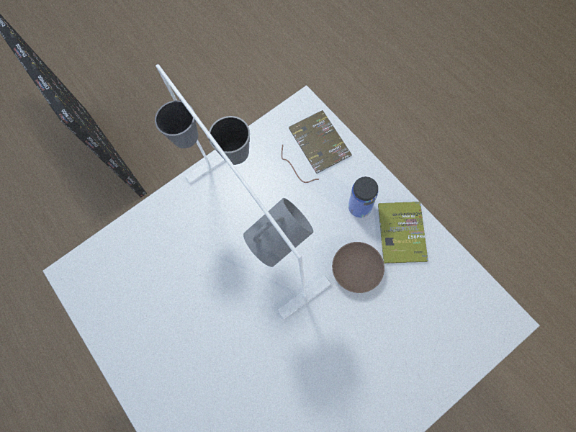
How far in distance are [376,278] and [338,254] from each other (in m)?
0.12

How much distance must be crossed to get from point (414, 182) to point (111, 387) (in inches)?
67.30

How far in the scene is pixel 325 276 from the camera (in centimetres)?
115.6

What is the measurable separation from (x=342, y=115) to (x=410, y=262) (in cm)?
140.4

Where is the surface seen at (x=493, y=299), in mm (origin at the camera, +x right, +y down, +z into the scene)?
(544, 220, 1124)

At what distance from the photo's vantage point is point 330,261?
1181 millimetres

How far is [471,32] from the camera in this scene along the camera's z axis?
2522 millimetres

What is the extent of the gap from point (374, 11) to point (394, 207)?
1.88 metres

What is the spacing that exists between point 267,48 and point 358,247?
1802 millimetres

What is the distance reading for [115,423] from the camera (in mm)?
1937

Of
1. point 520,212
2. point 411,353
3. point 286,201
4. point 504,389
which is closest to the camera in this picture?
point 286,201

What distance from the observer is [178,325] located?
114.7cm

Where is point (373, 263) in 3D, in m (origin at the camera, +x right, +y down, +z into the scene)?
(0.234, 0.131, 1.164)

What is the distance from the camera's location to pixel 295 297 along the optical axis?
1.14m

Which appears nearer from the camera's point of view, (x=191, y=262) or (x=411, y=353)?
(x=411, y=353)

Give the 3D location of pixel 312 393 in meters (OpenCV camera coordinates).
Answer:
(0.063, 0.448, 1.074)

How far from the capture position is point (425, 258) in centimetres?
115.9

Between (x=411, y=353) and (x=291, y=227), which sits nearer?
(x=291, y=227)

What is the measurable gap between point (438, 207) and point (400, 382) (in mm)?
1300

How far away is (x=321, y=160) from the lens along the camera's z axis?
127.2 cm

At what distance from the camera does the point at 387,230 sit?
1190mm

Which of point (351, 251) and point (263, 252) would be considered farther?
point (351, 251)

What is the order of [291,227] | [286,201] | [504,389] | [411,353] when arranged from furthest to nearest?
[504,389], [411,353], [286,201], [291,227]
